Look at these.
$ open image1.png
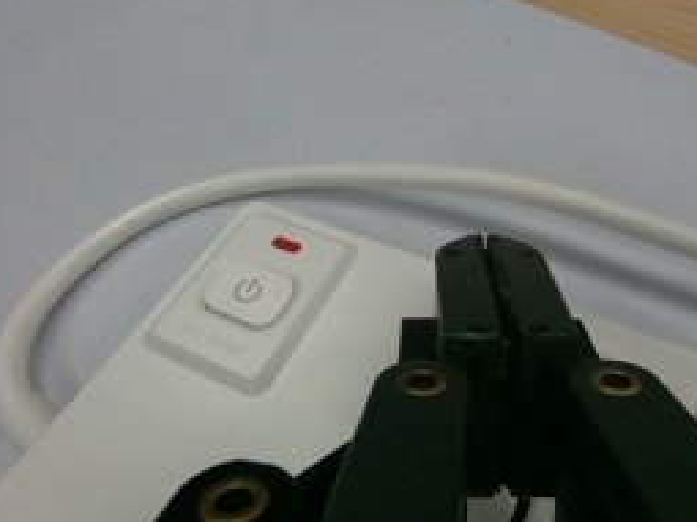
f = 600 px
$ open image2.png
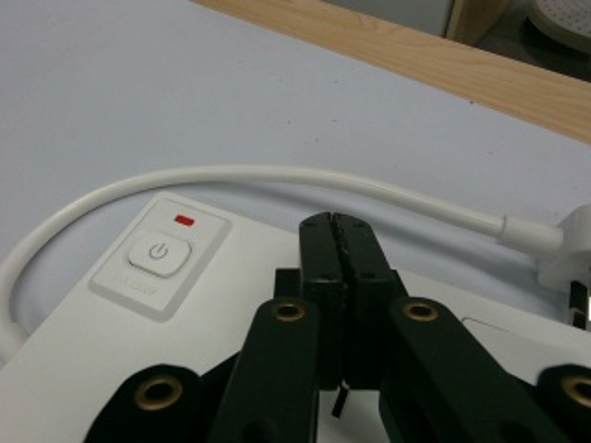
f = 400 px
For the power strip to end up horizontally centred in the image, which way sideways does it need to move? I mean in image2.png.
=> Right.
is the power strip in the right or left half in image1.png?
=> Left.
